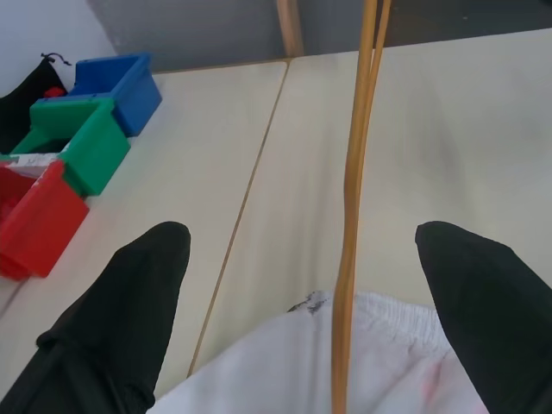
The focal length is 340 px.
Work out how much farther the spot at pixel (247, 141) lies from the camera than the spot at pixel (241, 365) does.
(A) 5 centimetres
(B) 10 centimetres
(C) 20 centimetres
C
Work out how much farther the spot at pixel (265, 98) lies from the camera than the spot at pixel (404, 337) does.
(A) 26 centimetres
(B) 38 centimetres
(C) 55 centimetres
A
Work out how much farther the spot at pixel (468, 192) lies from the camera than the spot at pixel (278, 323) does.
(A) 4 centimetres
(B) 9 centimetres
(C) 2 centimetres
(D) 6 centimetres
D
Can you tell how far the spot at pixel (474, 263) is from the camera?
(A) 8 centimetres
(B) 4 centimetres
A
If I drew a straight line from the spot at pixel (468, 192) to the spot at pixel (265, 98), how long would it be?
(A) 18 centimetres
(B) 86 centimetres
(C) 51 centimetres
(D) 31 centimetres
D
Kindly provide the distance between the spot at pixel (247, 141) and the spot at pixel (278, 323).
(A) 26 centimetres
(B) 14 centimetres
A
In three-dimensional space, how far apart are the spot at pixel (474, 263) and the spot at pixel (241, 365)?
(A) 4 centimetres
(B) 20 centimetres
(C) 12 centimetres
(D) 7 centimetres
B
